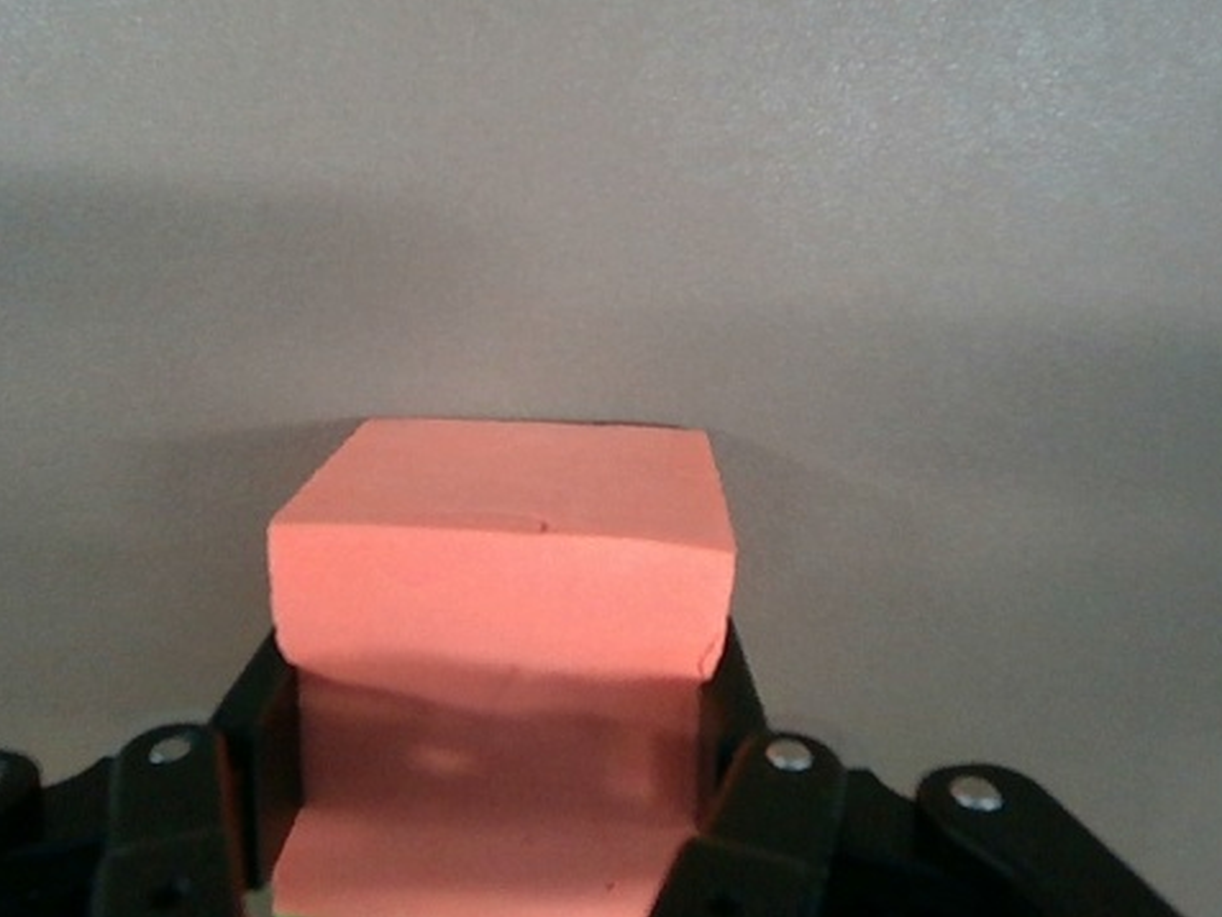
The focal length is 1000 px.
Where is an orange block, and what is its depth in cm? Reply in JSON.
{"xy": [500, 598], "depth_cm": 13.1}
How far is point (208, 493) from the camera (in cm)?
18.3
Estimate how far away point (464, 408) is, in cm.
18.3
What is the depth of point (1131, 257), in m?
0.184
